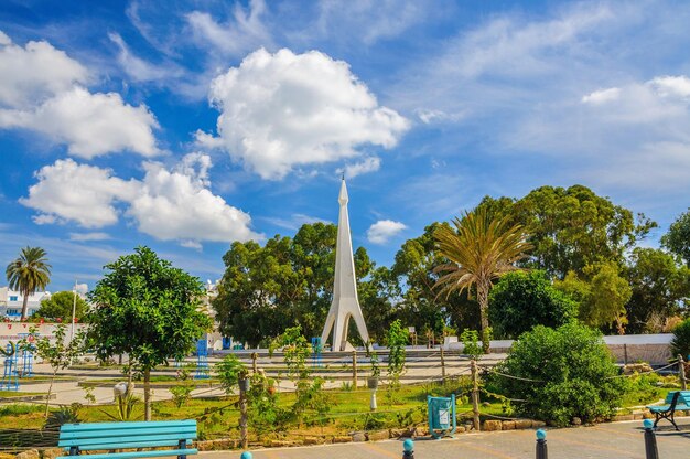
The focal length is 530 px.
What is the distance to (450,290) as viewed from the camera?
37.0 metres

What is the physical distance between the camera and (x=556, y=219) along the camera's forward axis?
133 ft

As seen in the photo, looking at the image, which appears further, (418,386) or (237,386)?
(418,386)

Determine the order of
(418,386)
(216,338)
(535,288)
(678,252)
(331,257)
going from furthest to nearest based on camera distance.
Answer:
(216,338)
(331,257)
(678,252)
(535,288)
(418,386)

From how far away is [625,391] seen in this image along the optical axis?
1152 cm

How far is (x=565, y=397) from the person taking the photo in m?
10.7

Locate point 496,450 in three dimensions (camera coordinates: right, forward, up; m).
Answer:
(2.51, 8.73, -3.67)

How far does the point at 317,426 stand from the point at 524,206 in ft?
116

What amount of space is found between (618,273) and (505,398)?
101ft

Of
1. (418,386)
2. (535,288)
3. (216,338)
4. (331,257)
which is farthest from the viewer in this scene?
(216,338)

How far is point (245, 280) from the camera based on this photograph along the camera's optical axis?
47.7 meters

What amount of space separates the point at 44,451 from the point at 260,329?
3839 cm

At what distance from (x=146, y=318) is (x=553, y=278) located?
3520 centimetres

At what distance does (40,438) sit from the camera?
8859 millimetres

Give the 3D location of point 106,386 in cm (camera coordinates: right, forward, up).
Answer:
(-919, 2027, -605)

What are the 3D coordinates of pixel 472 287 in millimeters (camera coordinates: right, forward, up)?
(10895, 45031, -4952)

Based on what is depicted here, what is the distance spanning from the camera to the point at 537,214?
1672 inches

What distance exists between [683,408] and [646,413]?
162 cm

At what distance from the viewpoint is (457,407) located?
1257 cm

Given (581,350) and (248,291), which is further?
(248,291)

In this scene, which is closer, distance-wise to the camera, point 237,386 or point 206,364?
point 237,386

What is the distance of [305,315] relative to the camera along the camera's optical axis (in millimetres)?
43906

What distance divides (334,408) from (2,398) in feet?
31.1
